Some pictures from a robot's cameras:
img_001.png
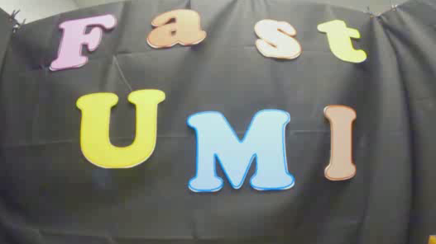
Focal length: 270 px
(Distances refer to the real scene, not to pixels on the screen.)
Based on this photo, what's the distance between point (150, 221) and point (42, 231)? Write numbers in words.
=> Five hundred twenty-one millimetres.
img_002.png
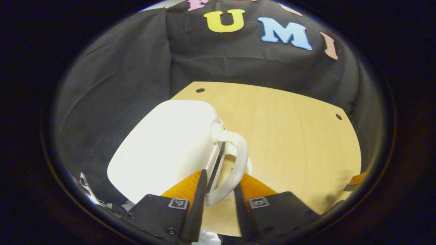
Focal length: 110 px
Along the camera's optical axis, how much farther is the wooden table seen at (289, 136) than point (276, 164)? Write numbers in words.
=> Seventy-seven millimetres.
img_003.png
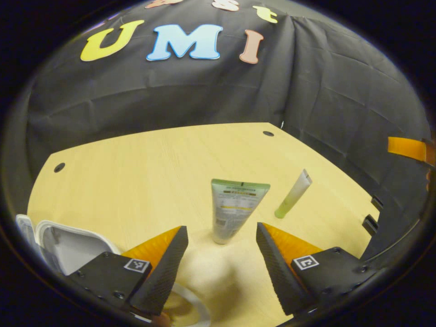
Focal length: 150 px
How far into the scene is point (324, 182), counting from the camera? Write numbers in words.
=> Four hundred forty-eight millimetres.
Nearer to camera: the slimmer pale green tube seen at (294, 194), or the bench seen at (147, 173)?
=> The slimmer pale green tube.
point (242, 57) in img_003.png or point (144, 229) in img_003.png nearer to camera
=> Point (144, 229) in img_003.png.
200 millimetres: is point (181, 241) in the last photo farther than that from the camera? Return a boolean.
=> False
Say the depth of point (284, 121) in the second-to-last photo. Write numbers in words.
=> Four hundred sixty-one millimetres.
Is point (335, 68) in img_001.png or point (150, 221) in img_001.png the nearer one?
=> Point (150, 221) in img_001.png.
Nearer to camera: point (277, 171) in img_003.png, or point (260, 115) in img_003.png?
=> Point (277, 171) in img_003.png.
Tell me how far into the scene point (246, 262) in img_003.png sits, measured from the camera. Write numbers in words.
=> Two hundred twelve millimetres.
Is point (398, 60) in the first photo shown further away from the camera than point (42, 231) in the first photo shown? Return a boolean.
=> True
